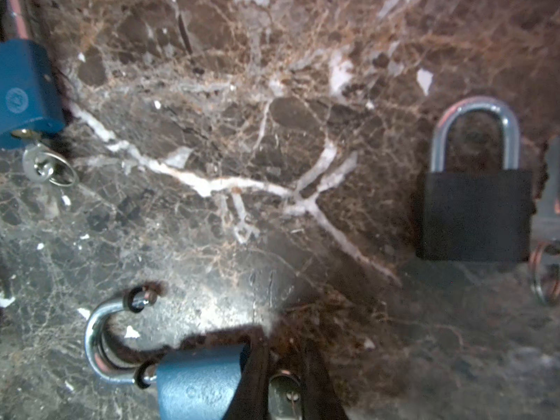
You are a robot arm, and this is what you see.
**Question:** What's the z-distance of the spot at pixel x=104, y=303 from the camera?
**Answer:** 4.4 in

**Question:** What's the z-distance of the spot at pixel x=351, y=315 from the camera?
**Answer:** 3.7 in

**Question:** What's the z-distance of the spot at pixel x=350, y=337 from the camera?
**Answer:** 3.7 in

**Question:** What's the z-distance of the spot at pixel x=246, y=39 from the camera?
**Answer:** 3.9 in

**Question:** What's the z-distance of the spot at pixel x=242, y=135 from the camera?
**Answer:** 4.0 in

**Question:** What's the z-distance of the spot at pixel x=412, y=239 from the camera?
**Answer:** 3.5 in

